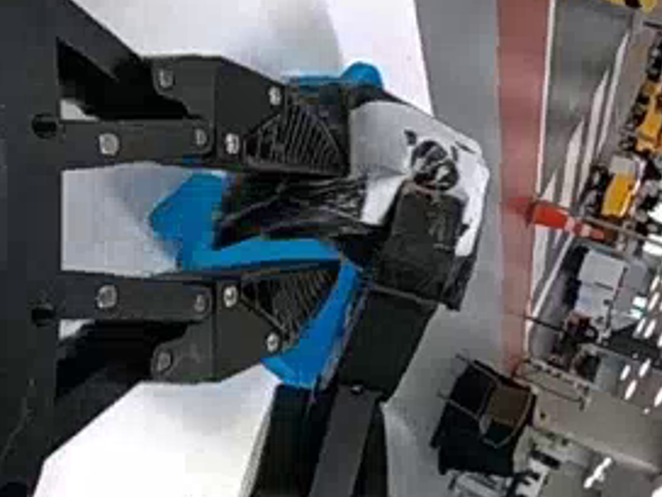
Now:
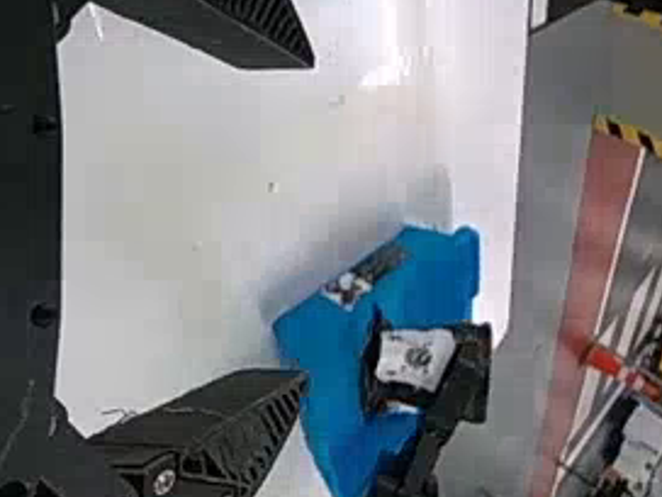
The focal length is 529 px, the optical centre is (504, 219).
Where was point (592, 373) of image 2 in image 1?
[541, 231]
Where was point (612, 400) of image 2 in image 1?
[563, 252]
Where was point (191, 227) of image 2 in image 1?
out of view
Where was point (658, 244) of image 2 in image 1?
[583, 93]
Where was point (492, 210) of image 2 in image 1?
[396, 54]
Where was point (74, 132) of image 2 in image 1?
out of view
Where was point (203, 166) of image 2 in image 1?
out of view
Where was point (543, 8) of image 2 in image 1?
out of view
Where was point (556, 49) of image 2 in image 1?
out of view
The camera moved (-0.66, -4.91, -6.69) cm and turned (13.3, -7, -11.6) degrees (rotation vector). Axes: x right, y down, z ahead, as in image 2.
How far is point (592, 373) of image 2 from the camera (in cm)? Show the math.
Same point in image 1: (541, 231)
Lens distortion: small
Corrected for the turn = (541, 231) rotated by (-13.3, 7, 11.6) degrees = (593, 372)
Parallax in x = 593 - 592 = 1 px, too small to triangulate
Depth by eye ≈ 604.8 cm
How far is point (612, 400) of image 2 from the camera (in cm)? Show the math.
Same point in image 1: (563, 252)
Lens distortion: small
Corrected for the turn = (563, 252) rotated by (-13.3, 7, 11.6) degrees = (612, 400)
Parallax in x = 612 - 612 = 0 px, too small to triangulate
Depth by eye ≈ 743.0 cm
